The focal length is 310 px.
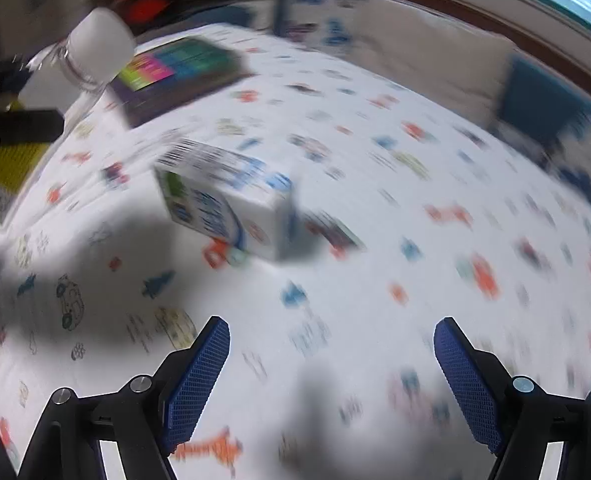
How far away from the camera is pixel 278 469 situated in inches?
5.85

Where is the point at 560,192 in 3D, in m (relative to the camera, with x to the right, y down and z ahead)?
(0.383, -0.071, 0.321)

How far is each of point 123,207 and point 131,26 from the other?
1567mm

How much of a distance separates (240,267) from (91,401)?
171 millimetres

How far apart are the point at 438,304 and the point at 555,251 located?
18.5 centimetres

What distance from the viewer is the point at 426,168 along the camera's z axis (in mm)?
319

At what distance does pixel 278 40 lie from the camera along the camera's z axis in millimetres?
573

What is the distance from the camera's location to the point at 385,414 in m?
0.170

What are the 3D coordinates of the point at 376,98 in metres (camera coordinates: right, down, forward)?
(0.116, -0.211, 0.412)

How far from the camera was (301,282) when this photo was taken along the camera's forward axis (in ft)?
0.748

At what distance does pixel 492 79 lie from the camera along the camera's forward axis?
0.769 m

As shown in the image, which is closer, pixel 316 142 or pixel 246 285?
pixel 246 285

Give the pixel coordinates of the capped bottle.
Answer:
(95, 48)

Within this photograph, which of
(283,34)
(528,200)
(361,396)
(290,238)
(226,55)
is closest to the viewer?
(361,396)

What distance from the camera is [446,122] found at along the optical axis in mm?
389

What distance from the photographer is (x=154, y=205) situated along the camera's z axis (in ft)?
0.890

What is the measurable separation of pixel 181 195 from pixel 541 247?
35.7cm

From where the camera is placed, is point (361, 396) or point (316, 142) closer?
point (361, 396)

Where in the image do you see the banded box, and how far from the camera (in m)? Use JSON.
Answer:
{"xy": [175, 72], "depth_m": 0.369}
